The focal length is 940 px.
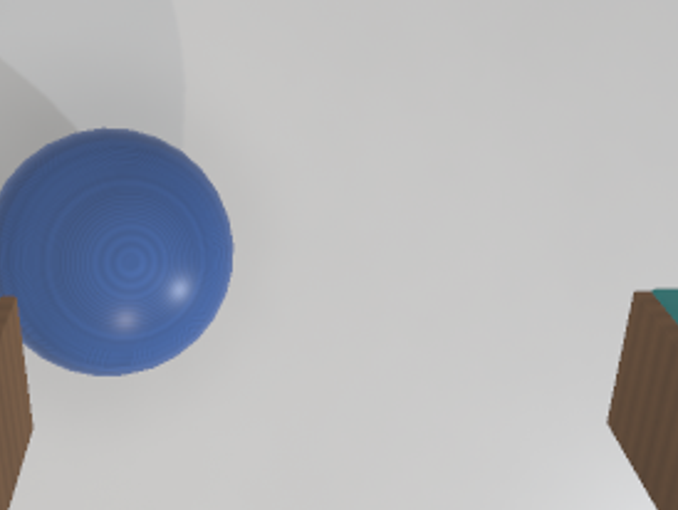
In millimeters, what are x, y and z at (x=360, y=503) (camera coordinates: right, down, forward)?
(7, 84, 320)

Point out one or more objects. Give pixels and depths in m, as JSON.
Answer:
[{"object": "ball", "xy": [110, 251], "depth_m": 0.216}]

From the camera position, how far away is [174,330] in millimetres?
231

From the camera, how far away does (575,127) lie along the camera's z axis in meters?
0.34

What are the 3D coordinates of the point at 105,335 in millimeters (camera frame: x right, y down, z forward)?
(-57, 20, 222)

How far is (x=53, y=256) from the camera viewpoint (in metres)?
0.21

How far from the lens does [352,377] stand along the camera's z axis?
315mm

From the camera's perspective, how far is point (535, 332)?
341 millimetres

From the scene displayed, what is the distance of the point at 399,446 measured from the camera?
324 millimetres

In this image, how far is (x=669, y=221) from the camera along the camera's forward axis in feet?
1.18

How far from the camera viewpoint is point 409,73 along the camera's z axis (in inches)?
12.38
